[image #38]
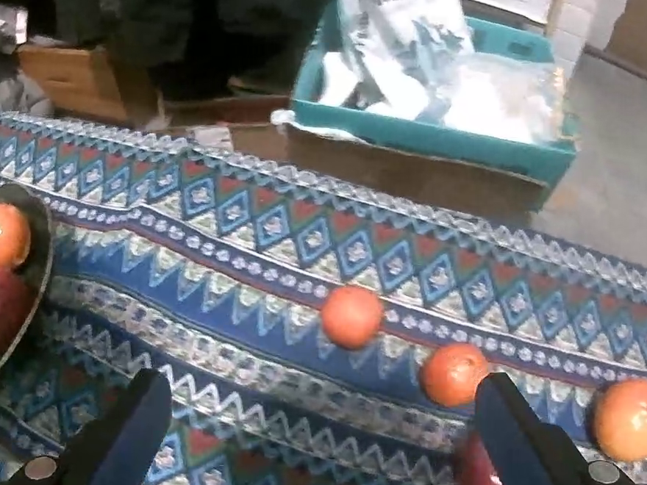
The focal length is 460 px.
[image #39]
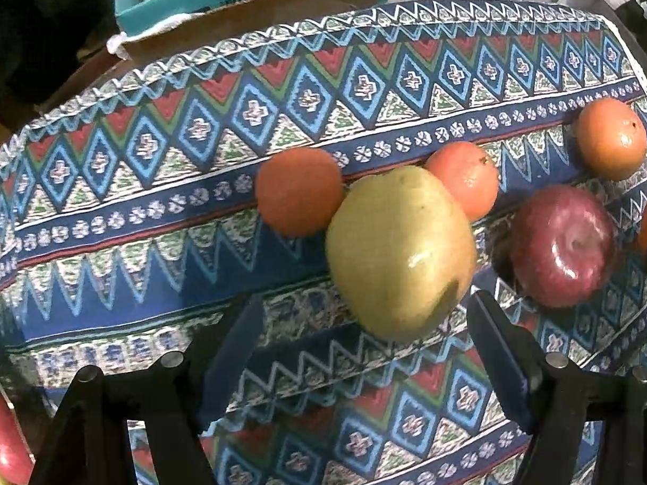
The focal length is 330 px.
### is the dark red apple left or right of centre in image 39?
Right

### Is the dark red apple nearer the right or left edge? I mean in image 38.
Left

